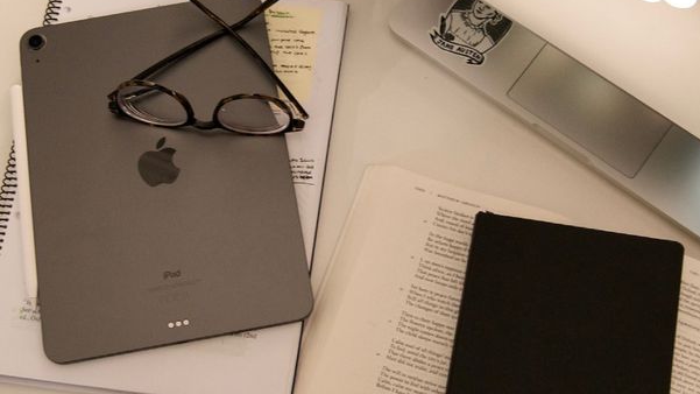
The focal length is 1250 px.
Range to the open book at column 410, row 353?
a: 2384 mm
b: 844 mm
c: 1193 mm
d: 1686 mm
b
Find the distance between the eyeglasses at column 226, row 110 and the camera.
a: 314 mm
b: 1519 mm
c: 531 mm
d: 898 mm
d
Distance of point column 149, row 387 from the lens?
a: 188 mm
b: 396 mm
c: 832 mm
c
